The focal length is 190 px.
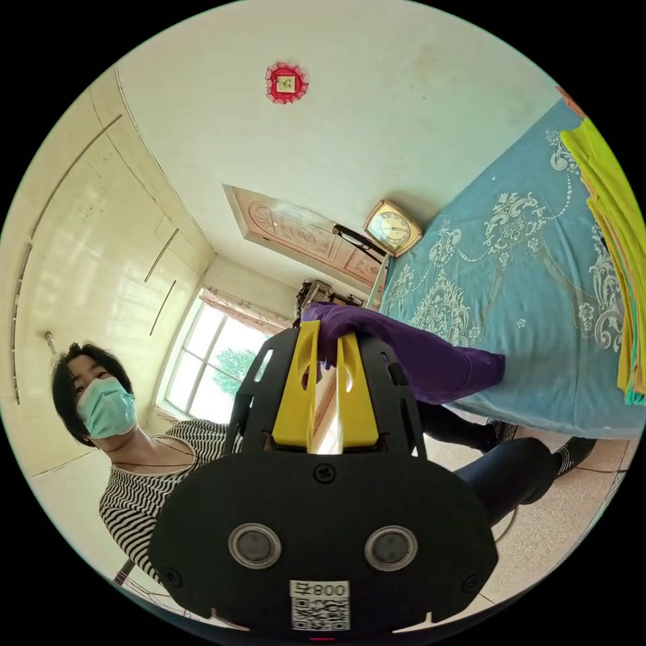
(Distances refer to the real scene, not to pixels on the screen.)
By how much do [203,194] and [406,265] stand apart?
7.568ft

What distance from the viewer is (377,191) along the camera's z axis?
1.017 meters

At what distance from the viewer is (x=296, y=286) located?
3.370 metres

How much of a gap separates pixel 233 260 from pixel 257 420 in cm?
397.0

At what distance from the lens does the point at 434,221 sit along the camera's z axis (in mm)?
961

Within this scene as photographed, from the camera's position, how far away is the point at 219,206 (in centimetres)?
178.6

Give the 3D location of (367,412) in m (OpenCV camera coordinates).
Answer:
(0.016, 0.033, 0.067)

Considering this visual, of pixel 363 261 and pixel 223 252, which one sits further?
pixel 223 252

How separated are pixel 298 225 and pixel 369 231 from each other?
0.862 metres

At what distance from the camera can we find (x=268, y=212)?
176.6cm

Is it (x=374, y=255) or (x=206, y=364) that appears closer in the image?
(x=374, y=255)

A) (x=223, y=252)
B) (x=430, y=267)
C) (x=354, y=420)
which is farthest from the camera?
(x=223, y=252)

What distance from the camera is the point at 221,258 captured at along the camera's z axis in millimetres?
3293

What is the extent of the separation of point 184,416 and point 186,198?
395.0 centimetres

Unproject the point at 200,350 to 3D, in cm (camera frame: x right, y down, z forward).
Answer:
(-257.3, 47.9, 334.8)

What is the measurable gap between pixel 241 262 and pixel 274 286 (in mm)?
810

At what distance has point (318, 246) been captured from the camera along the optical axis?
82.75 inches

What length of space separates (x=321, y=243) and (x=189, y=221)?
216.1 cm

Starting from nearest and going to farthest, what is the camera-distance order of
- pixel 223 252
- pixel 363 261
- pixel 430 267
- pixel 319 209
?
pixel 430 267, pixel 319 209, pixel 363 261, pixel 223 252

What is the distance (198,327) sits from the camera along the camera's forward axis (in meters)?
3.373

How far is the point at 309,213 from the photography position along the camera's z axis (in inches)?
62.23

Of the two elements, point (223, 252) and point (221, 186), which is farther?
point (223, 252)

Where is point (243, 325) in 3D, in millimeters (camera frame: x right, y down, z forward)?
(-1592, -28, 3432)
